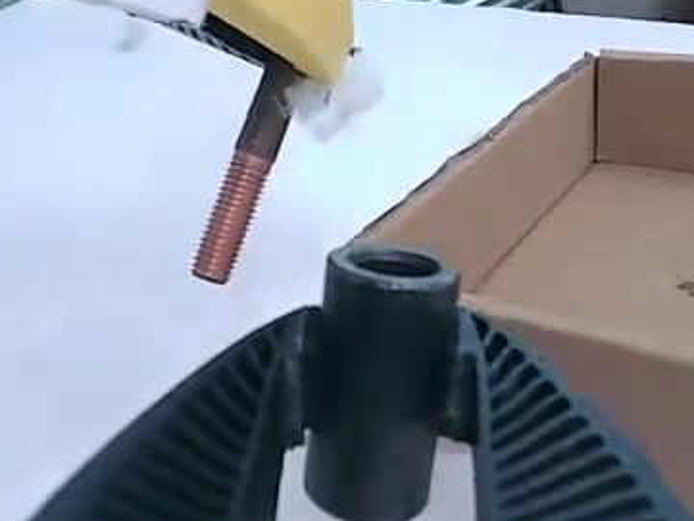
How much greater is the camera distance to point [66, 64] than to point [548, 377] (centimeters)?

45.0 centimeters.

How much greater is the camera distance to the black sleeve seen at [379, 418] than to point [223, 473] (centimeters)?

2.3 centimeters.

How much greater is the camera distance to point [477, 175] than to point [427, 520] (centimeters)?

5.3 centimeters.

